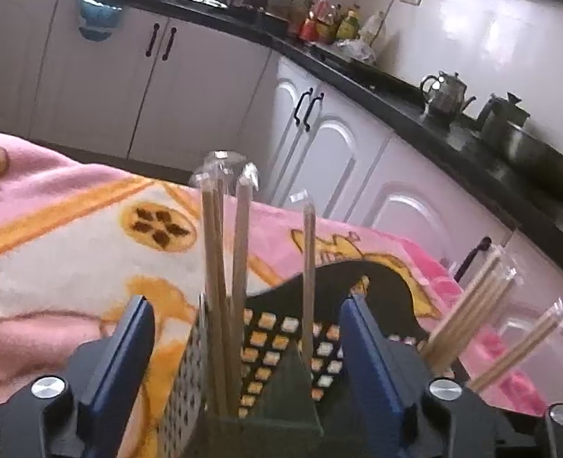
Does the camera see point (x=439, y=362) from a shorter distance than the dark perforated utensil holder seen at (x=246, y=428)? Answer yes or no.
no
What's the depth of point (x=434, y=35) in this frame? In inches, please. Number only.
61.1
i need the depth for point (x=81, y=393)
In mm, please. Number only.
74
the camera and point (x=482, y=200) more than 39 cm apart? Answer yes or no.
yes
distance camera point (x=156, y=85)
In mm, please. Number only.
1468
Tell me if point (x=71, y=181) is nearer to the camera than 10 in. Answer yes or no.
no
